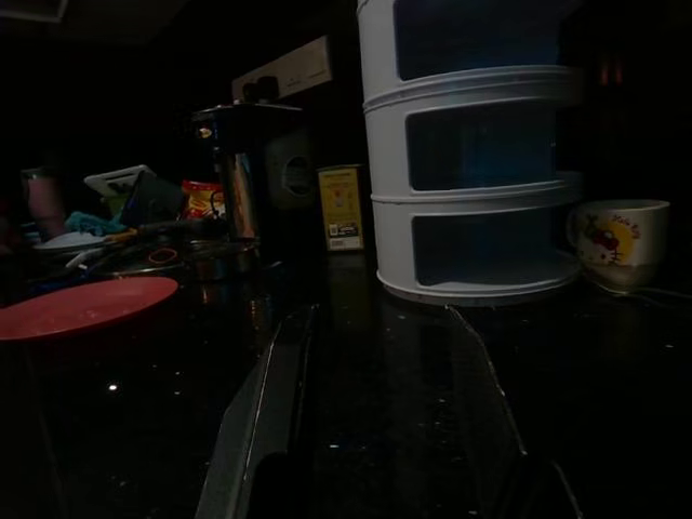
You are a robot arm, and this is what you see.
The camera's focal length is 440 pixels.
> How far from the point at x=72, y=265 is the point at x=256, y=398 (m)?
0.914 metres.
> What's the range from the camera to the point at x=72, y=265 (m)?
0.836 metres.
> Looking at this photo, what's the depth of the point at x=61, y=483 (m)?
0.235 metres.
